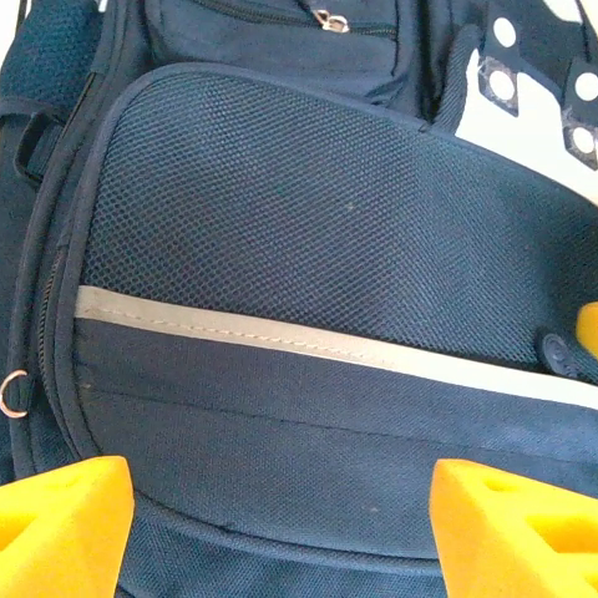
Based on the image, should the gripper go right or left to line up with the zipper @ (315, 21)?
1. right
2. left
1
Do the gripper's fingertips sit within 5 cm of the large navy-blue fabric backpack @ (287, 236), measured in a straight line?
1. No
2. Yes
1
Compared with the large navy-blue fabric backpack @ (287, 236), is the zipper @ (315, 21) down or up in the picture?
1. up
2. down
1
